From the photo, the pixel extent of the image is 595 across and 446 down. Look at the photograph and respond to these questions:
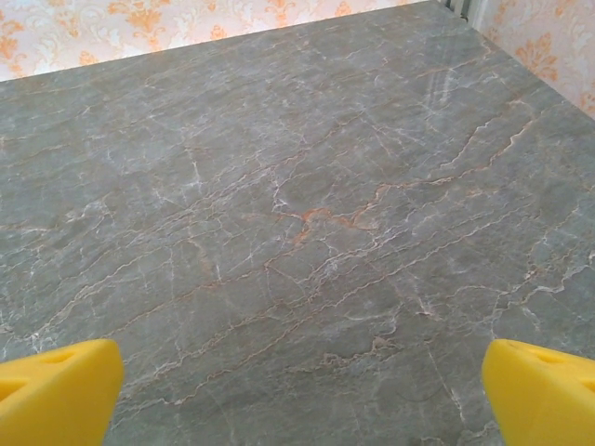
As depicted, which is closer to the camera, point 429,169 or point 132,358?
point 132,358

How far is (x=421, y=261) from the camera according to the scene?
186mm

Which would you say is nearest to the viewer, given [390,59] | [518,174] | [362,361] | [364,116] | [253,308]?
[362,361]

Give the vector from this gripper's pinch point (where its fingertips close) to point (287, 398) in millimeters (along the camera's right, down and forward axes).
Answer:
(-6, 39, 57)

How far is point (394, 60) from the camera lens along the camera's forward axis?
317 millimetres

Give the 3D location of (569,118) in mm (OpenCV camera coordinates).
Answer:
(185, -70, 248)

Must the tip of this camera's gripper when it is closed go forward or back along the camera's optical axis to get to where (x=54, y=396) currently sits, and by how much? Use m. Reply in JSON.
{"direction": "back", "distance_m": 0.023}

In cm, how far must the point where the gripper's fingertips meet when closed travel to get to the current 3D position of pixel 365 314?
8.4

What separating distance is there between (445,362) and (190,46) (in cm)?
36.7

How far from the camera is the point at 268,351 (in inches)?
6.44

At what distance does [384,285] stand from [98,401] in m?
0.131

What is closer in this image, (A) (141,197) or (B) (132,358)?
(B) (132,358)

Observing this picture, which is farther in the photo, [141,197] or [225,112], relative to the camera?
[225,112]

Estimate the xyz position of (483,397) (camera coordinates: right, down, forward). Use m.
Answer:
(0.073, 0.071, 0.144)

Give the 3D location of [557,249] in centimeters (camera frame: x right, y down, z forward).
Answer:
(13.1, 1.5, 18.4)

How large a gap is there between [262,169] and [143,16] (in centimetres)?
25.6

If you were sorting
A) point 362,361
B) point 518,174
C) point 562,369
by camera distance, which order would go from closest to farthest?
point 562,369 → point 362,361 → point 518,174

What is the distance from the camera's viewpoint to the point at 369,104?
0.278 m

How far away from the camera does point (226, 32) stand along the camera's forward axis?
1.307 ft

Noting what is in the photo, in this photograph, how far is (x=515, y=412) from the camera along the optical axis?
8.1 cm

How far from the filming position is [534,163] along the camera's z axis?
223mm

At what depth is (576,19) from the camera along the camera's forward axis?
0.976 ft

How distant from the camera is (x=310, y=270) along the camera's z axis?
0.619 feet

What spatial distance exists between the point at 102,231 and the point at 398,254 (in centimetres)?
17.3

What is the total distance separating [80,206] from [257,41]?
0.238 metres

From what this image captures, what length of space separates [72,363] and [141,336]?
10.4 centimetres

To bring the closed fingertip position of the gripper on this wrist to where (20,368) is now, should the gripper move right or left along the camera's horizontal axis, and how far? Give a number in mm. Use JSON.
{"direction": "left", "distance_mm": 58}
